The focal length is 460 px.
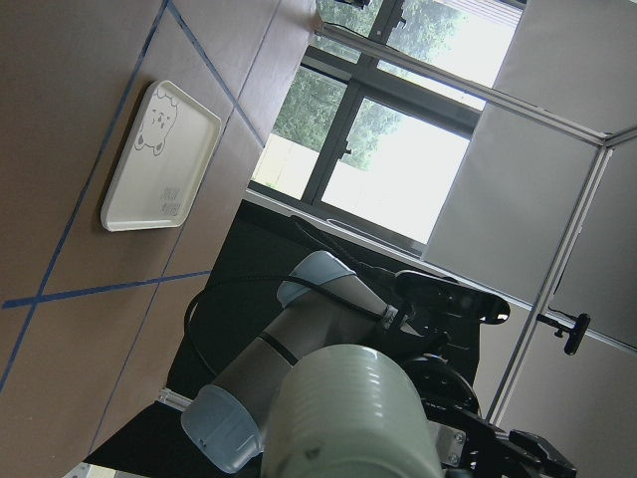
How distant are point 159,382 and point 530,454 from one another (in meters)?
1.165

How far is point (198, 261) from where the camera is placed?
1.172 meters

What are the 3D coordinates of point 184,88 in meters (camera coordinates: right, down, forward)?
(-0.205, -0.235, 0.707)

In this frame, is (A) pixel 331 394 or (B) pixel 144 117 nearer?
(A) pixel 331 394

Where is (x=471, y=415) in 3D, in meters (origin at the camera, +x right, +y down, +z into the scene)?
(0.112, 0.128, 0.339)

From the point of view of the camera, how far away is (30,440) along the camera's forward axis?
2.228 ft

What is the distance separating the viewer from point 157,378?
4.079 ft

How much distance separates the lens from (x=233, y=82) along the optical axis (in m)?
0.901

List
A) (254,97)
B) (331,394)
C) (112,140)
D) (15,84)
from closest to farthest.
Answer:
(331,394) → (15,84) → (112,140) → (254,97)

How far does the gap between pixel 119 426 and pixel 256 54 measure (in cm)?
90.6

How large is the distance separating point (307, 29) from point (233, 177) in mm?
475

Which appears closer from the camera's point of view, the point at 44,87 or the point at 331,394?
the point at 331,394

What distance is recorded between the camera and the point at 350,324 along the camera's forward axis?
0.525 metres

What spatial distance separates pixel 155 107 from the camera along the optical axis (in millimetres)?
641

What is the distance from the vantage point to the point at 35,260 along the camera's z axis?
0.522 meters

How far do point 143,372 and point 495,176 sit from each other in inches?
79.28

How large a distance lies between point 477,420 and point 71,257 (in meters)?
0.512

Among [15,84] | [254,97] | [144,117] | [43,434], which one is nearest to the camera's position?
[15,84]

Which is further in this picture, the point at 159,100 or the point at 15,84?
the point at 159,100

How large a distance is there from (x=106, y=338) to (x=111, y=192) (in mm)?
318

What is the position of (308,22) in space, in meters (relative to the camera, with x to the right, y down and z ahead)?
(-0.030, -0.598, 1.263)

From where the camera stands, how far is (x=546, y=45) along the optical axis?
8.107ft

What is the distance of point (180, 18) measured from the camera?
613mm
